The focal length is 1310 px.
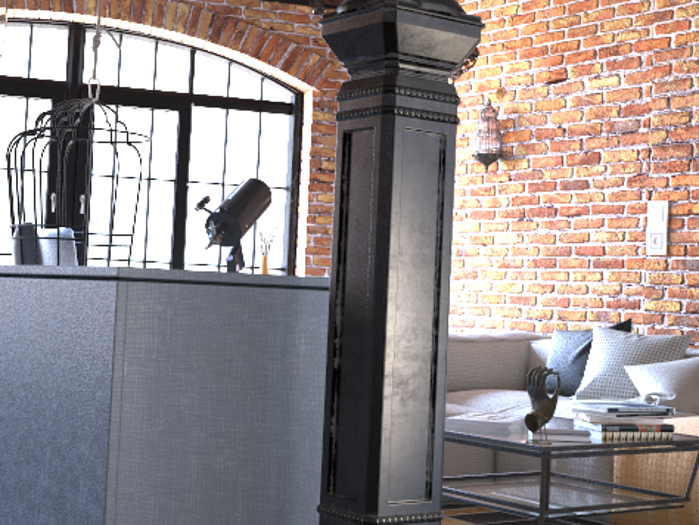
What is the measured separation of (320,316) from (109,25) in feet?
20.1

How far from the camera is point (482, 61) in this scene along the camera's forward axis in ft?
23.9

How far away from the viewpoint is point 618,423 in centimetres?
402

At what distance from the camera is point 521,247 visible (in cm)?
696

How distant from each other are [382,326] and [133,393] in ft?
1.42

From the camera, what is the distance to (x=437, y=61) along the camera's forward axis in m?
2.08

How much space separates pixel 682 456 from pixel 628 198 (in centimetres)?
206

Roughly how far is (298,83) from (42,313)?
239 inches

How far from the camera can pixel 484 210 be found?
722cm

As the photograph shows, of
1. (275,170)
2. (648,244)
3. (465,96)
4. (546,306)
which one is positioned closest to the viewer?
(648,244)

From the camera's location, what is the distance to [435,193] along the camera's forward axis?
209 centimetres

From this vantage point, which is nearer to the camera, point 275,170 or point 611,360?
point 611,360

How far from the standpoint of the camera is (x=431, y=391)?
2088 mm

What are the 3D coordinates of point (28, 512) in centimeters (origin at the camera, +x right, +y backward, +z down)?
(-57, -237, 44)

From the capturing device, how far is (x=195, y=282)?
7.27 ft

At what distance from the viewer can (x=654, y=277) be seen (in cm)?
618

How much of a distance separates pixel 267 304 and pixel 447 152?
1.43 ft

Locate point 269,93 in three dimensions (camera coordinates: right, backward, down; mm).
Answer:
(-2811, -46003, -5935)

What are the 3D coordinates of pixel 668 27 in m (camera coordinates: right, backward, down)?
(1.53, -6.17, -1.13)

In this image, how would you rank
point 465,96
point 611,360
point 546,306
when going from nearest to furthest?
point 611,360, point 546,306, point 465,96

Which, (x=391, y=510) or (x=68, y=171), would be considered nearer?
(x=391, y=510)

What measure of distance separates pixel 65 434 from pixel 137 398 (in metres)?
0.19

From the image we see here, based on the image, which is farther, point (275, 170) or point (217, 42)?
point (275, 170)
